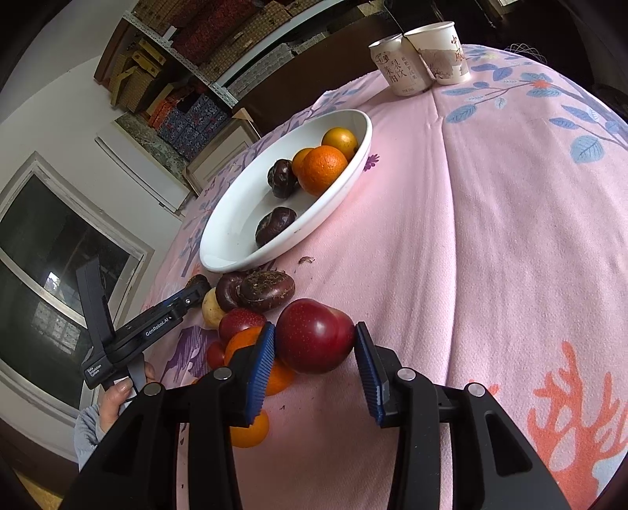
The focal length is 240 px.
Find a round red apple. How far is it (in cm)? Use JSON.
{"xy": [314, 333], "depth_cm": 10.8}
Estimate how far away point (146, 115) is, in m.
1.107
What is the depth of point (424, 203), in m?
0.153
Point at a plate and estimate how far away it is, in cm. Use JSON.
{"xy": [227, 248], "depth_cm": 28.5}
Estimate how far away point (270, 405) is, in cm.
14.5
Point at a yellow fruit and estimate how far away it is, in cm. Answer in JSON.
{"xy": [341, 139], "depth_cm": 21.1}
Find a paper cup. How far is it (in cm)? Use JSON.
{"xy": [406, 70], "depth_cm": 21.9}
